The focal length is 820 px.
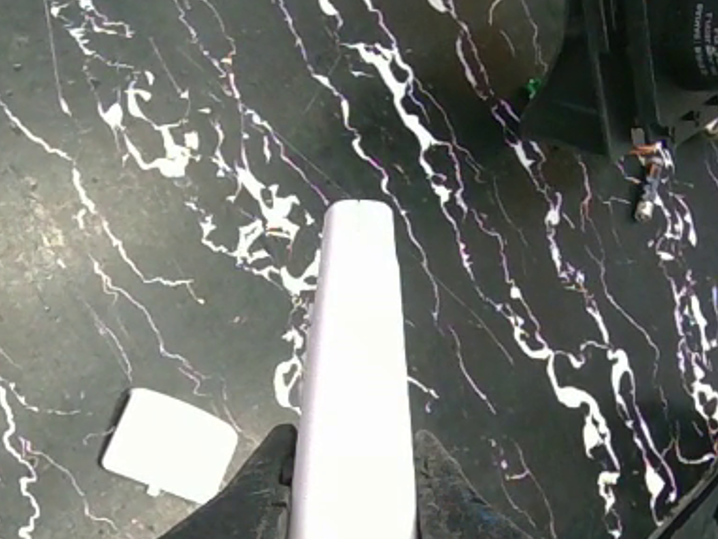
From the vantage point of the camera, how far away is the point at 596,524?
0.455 m

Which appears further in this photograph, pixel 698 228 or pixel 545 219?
pixel 698 228

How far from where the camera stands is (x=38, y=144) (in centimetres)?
32.3

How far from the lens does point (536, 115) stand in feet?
1.452

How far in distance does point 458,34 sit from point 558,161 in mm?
93

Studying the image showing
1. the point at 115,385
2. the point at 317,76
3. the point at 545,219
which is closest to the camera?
the point at 115,385

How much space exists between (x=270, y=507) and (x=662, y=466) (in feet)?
1.473

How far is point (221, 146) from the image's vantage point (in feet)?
1.202

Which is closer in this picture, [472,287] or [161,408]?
[161,408]

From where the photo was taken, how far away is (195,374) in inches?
13.45

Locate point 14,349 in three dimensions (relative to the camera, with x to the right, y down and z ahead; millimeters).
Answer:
(-129, 30, 305)

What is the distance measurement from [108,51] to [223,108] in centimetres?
5.3

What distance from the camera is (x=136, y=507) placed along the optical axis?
0.319 meters

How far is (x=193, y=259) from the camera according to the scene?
350 mm

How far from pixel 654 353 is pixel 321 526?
1.488 feet

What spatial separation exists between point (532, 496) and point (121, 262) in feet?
0.815

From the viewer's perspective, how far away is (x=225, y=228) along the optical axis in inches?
14.18

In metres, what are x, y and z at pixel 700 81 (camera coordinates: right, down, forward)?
(0.148, -0.081, 0.358)

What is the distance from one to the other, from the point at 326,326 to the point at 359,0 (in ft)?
1.041

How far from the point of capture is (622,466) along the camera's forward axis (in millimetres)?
474

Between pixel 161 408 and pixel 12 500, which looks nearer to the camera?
pixel 12 500

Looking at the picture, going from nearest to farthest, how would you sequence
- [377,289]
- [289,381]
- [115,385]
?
[377,289] < [115,385] < [289,381]

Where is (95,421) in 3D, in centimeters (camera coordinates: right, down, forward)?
(-10.3, 6.0, 31.6)
